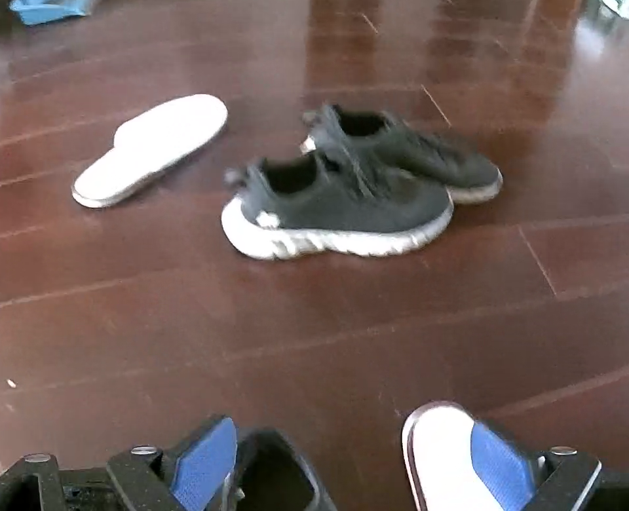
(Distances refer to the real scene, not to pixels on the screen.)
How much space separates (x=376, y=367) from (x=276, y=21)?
0.87 meters

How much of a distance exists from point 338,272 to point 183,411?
243 millimetres

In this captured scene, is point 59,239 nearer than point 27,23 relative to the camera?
Yes

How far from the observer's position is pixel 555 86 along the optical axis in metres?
0.96

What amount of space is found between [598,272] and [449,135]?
33.2cm

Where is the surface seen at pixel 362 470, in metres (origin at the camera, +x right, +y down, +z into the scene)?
(0.044, 0.205, 0.436)

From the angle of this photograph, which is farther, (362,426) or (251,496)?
(362,426)

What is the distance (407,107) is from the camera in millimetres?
832

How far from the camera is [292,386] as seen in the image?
489 millimetres

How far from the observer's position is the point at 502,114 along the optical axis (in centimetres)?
85.1

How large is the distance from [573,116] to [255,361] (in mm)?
813

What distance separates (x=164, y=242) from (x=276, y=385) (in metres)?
0.24

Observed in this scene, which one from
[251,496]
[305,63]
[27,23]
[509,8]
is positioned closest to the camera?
[251,496]

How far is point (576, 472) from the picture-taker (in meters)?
0.08

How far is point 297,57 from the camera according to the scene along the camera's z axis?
92.9cm

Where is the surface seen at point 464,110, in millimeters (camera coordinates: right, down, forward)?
(269, -272, 845)

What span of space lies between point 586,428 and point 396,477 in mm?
231

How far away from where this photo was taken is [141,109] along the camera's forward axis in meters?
0.80

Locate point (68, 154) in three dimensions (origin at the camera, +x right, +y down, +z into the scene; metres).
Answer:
(-0.401, -0.172, 0.715)

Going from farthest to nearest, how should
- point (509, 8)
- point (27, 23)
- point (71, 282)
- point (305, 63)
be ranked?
point (509, 8)
point (27, 23)
point (305, 63)
point (71, 282)

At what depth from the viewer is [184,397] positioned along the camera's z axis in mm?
475

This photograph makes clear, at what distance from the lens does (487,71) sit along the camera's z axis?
0.96 m

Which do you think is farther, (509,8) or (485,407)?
(509,8)
